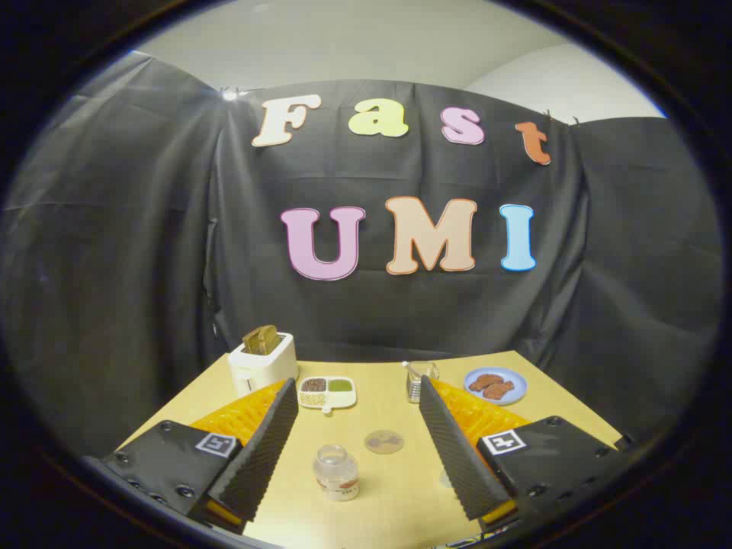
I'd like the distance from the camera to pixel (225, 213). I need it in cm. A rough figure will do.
81

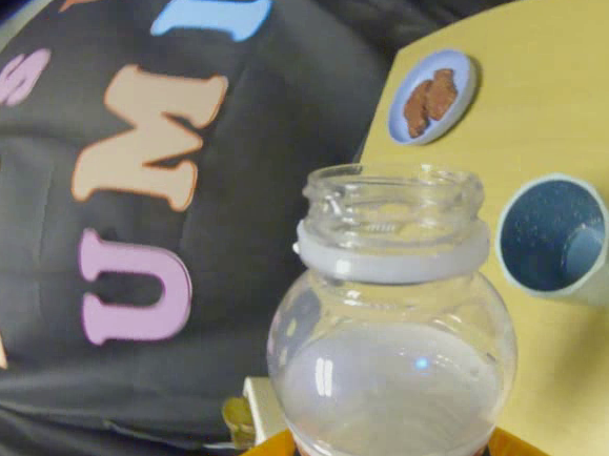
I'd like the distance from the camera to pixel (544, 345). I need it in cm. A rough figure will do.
19

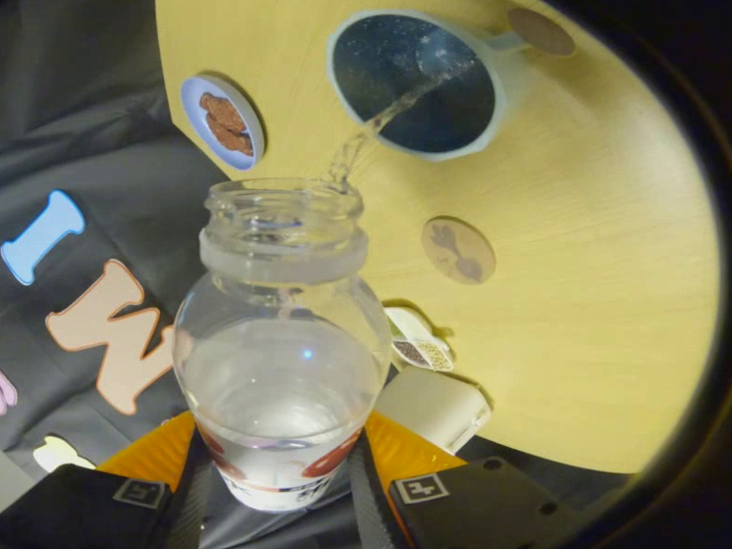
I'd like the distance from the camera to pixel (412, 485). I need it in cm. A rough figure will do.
7

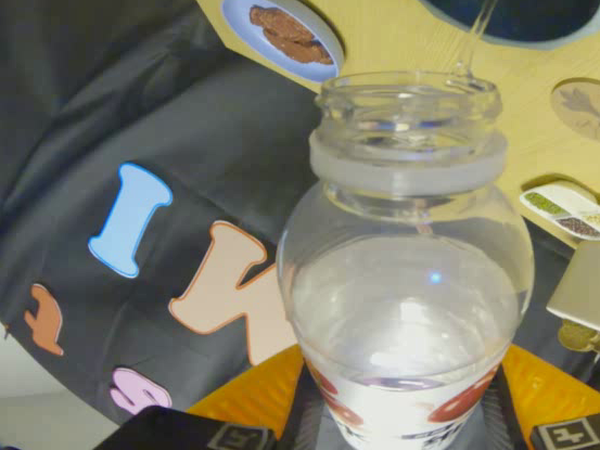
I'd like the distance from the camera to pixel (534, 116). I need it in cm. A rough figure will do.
28

